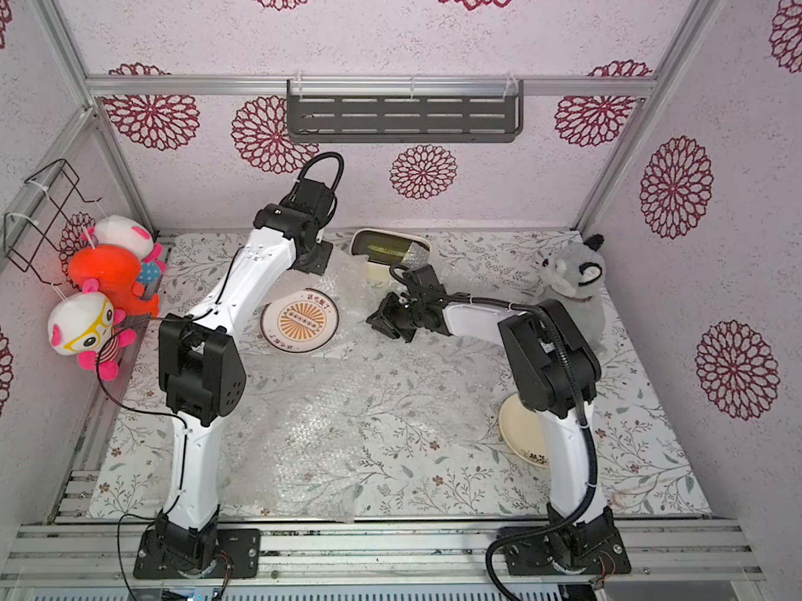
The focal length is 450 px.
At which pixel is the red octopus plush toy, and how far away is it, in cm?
(94, 262), 90.8 cm
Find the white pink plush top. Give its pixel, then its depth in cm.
(116, 230), 95.9 cm
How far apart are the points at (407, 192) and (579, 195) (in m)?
0.453
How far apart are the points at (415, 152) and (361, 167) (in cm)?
13.7
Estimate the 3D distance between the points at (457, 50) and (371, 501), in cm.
88.2
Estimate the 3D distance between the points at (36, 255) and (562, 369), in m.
0.810
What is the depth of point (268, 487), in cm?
81.6
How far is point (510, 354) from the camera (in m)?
0.614
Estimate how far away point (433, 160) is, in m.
1.127
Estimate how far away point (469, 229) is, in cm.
125.2
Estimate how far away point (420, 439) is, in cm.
88.1
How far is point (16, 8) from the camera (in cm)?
77.5
